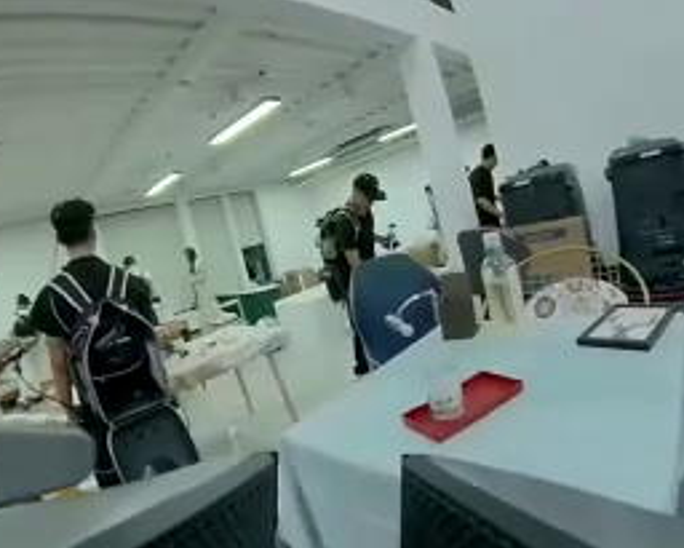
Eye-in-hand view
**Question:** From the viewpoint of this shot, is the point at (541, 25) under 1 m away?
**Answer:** No

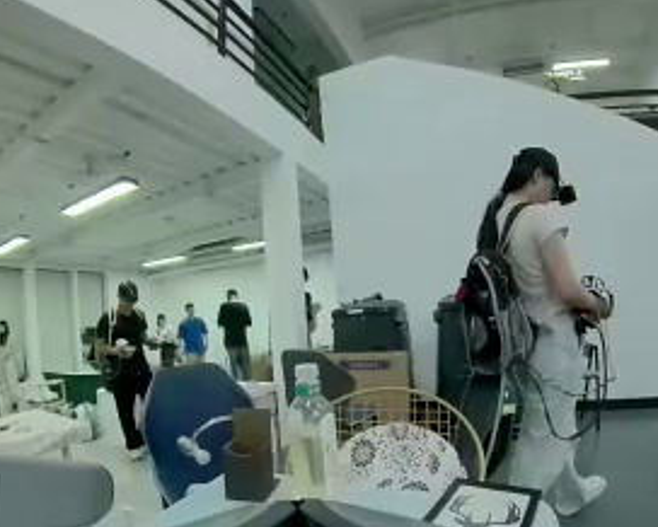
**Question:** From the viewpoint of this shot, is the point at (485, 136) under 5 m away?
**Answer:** Yes

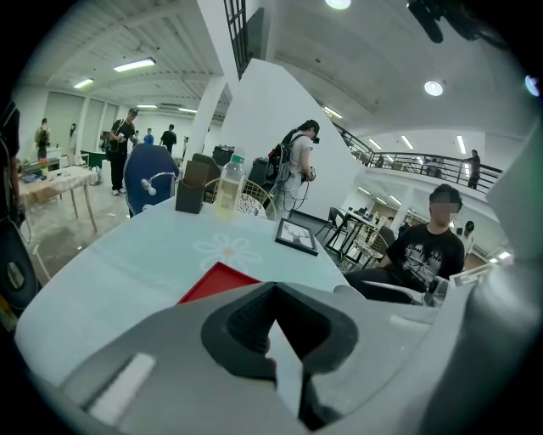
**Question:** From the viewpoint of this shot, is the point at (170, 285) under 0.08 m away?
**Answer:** No

